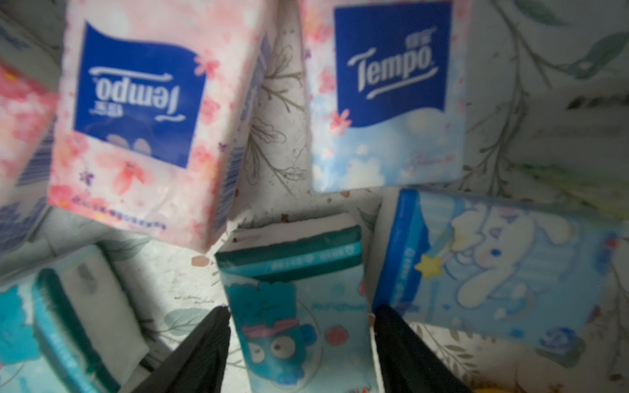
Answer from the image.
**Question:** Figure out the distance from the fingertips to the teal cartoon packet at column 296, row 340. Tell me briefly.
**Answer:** Roughly 16 millimeters.

